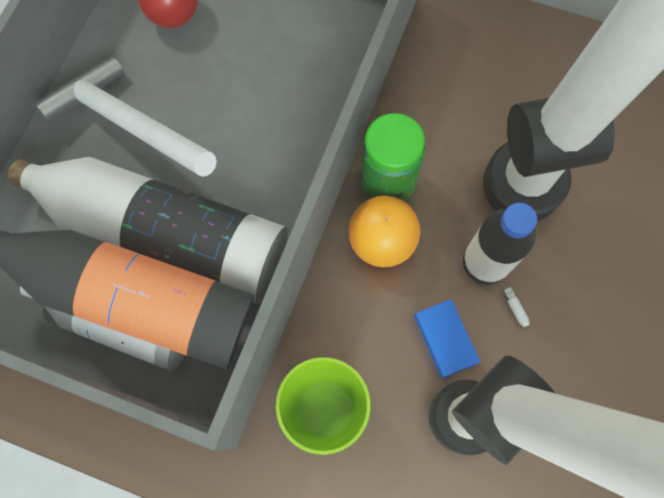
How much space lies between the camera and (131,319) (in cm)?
58.7

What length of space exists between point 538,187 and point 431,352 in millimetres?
212

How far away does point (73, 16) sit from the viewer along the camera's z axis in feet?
2.638

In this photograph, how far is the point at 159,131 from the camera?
65.2 cm

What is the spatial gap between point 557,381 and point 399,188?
26.8 cm

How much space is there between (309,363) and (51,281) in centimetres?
25.0

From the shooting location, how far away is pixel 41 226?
754mm

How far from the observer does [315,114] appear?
0.789m

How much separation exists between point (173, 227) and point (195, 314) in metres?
0.115

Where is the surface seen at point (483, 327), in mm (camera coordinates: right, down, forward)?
(168, 87, 713)

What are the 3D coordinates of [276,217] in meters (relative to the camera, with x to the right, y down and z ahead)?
(-0.064, -0.037, 0.752)

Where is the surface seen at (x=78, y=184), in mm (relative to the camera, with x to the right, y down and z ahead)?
(-265, -67, 673)

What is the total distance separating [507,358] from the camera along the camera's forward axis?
1.664ft

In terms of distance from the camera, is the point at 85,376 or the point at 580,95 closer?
the point at 580,95

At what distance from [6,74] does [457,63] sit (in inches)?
20.94

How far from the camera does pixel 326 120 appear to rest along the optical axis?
78.7cm

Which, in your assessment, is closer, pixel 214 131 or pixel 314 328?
pixel 314 328

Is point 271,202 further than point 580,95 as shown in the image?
Yes

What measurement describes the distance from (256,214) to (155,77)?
0.741 feet

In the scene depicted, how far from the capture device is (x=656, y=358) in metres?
0.700

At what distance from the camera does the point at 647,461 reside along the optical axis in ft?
1.018

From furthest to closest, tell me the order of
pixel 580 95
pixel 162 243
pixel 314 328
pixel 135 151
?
1. pixel 135 151
2. pixel 314 328
3. pixel 162 243
4. pixel 580 95

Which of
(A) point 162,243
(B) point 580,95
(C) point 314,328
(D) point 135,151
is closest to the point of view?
(B) point 580,95
